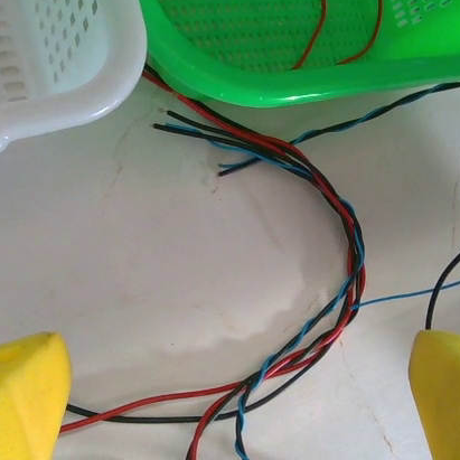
Is the straight-line separation between the green basket seen at (230, 1) and the gripper's fingertips more than 50 cm? Return a boolean. -> false
which way from the white basket seen at (9, 28) are the jaws in the image, right or left? -> right
would the gripper's fingertips end up beyond the white basket seen at (9, 28) after going 27 cm forward? Return a boolean. -> true
